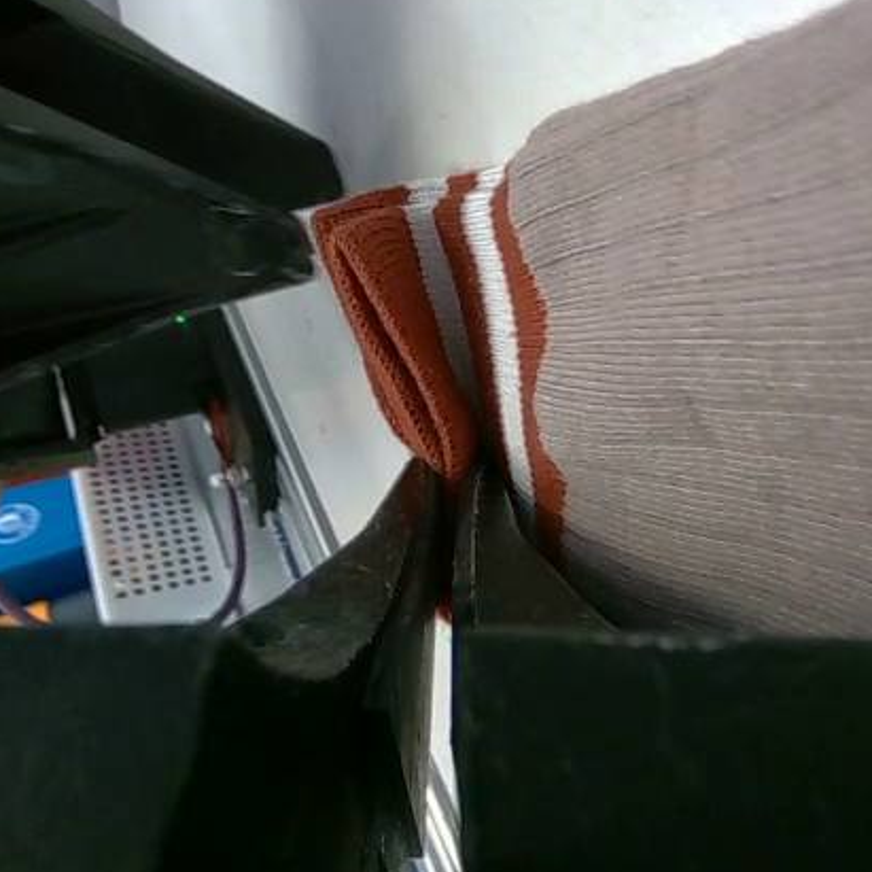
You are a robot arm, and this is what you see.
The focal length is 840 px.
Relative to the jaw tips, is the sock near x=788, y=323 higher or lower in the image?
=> higher
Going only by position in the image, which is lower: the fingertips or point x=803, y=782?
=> point x=803, y=782
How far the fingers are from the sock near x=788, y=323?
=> 81 mm
